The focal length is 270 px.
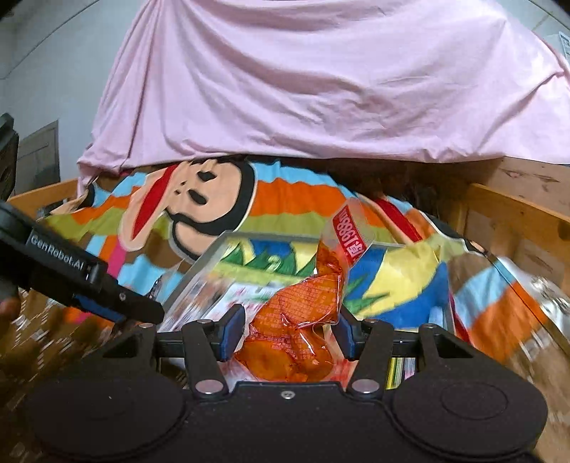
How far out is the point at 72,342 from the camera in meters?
0.23

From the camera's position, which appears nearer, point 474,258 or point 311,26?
point 474,258

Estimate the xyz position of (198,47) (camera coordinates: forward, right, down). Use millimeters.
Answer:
(627, -281, -620)

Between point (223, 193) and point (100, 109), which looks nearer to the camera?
point (223, 193)

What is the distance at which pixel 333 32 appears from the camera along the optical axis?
46.3 centimetres

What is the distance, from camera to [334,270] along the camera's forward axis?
0.13 m

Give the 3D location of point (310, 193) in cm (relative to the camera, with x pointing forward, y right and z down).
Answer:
(49.7, 4.2, -9.9)

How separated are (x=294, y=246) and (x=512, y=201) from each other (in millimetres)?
381

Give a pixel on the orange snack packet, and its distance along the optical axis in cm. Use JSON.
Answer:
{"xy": [303, 321], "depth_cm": 12.0}

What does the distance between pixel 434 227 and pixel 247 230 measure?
13.41 inches

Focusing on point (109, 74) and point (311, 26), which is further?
point (109, 74)

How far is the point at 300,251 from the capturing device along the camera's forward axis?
426 millimetres

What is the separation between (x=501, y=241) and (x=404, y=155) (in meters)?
0.25

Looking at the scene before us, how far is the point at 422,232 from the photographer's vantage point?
440mm

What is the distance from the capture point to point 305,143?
0.53 m

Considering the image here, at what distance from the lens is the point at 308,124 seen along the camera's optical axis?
0.53m

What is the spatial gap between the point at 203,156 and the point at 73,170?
55.2cm

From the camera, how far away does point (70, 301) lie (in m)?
0.17
